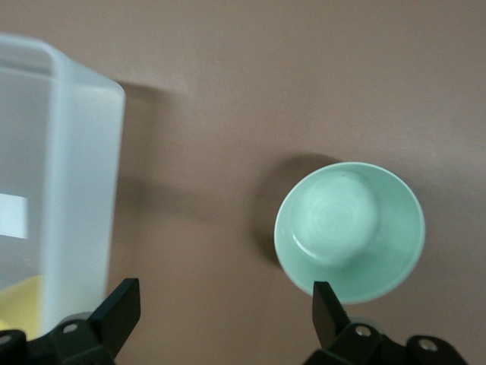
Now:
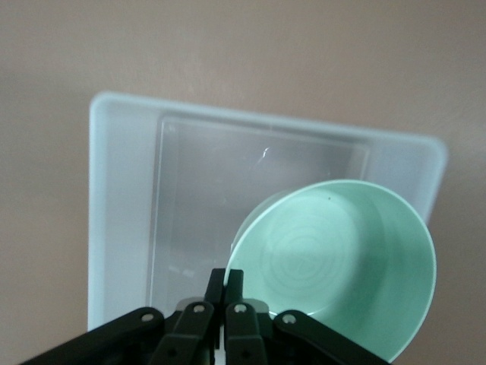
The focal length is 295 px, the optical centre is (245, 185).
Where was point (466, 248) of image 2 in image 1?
[227, 207]
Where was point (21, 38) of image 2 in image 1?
out of view
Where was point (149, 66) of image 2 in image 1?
out of view
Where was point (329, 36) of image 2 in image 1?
out of view
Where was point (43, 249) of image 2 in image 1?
out of view
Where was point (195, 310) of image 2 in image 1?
on the gripper
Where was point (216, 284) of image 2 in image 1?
on the gripper
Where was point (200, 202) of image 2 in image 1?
out of view
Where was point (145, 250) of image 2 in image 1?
out of view
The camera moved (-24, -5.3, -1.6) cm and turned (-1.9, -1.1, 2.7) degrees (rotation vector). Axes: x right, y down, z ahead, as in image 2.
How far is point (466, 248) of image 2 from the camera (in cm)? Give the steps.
Same point in image 1: (227, 207)
Lens distortion: small
Corrected for the turn = (227, 207) rotated by (1.9, 1.1, -2.7) degrees = (234, 198)
Parallax in x = 234 - 466 = -232 px
Pixels from centre = 234 - 245 = -11 px
Depth = (focal length × move right - pixels from centre × move ahead) / parallax = (295 × (-24) - (-11) × (-1.6)) / (-232) = (-7080 - 17.6) / (-232) = -7097.6 / (-232) = 30.6 cm
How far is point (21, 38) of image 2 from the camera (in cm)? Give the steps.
Same point in image 1: out of view, so can't triangulate
Depth ≈ 29.1 cm
